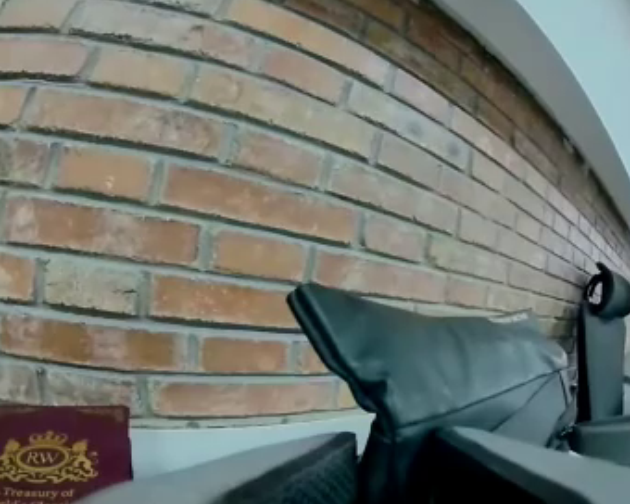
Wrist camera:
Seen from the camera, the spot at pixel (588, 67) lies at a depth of 0.372 metres.
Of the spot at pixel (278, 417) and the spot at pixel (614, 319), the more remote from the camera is the spot at pixel (614, 319).
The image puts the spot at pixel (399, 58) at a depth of 0.386 metres.
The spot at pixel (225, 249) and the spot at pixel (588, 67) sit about 0.766 metres from each other.
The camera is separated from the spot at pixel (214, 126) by 0.315 metres.
